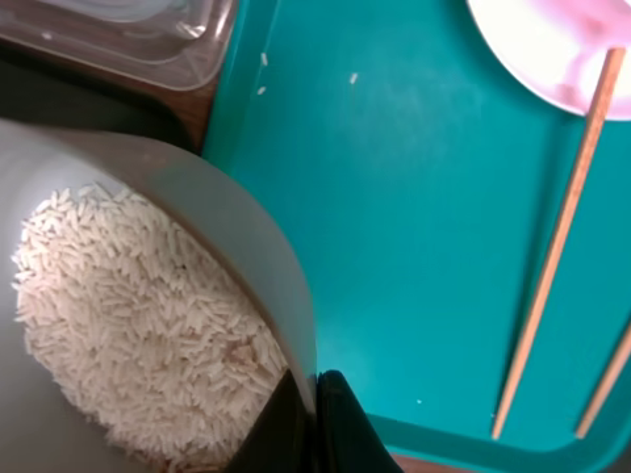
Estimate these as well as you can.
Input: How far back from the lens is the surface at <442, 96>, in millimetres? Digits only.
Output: 232
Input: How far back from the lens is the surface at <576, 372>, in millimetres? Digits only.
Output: 278
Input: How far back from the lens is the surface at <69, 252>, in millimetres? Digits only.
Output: 128
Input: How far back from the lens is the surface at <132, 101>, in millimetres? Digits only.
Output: 227
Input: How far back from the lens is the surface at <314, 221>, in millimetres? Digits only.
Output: 247
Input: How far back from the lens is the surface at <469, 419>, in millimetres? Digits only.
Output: 283
